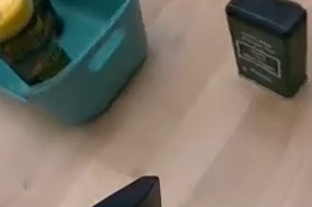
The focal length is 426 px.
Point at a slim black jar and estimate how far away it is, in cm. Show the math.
Location: (266, 40)
Edges: (232, 42), (307, 42)
Apparent size = 307 - 232 = 75 px
Physical size ≈ 6.1 cm
Distance = focal length × physical size / apparent size = 426 × 6.1 / 75 = 34.6 cm
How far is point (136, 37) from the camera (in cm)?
38.1
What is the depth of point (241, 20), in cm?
31.8
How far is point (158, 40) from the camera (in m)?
0.425
